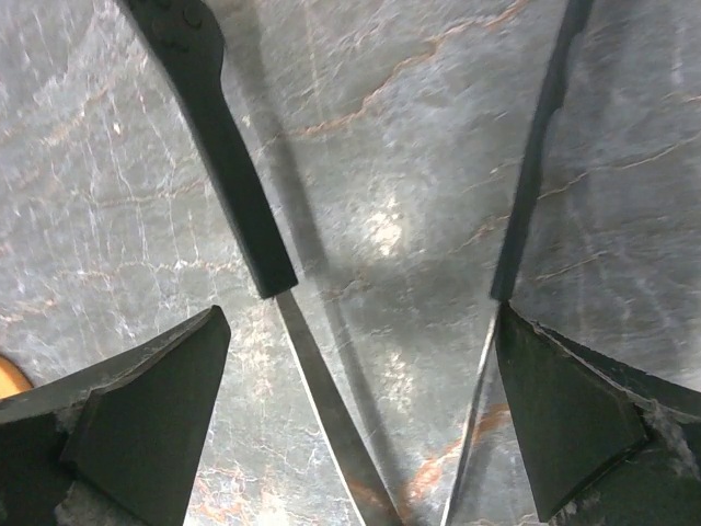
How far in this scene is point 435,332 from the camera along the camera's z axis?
163mm

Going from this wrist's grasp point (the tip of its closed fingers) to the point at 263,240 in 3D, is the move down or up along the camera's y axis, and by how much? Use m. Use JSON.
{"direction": "up", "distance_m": 0.025}

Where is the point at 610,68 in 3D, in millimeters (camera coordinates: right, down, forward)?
(72, -54, 129)

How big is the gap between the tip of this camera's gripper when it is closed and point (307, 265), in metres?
0.041

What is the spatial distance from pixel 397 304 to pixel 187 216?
100 millimetres

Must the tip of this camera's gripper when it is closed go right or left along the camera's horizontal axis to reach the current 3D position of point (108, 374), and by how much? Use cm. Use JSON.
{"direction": "left", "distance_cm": 5.0}

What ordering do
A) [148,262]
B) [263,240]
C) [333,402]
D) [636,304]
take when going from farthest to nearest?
[148,262] > [333,402] > [263,240] > [636,304]

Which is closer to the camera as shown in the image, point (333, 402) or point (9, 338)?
point (333, 402)

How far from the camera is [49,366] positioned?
26.8cm

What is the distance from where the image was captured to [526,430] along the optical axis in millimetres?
120

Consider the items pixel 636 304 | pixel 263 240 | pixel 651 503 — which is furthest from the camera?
pixel 263 240

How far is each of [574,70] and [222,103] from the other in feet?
0.366

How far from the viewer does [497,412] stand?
0.157m

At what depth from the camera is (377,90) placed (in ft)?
0.523

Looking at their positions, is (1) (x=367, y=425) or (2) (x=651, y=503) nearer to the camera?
(2) (x=651, y=503)

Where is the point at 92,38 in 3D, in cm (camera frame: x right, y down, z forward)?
(-11.6, -10.1, 21.5)

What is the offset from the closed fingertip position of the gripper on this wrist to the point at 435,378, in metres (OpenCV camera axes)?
(0.027, 0.023, 0.016)

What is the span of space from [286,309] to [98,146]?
0.403 ft

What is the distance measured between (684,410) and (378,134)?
0.395ft

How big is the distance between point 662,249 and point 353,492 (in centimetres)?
14.2

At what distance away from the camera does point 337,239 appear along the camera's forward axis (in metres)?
0.174

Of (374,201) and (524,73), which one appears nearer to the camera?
(524,73)

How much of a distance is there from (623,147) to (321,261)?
105mm

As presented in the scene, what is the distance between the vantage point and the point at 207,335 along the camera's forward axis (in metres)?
0.133

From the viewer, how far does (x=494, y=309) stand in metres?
0.153

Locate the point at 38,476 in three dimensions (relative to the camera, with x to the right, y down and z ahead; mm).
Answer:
(-42, 29, 65)

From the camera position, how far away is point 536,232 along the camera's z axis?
0.144m
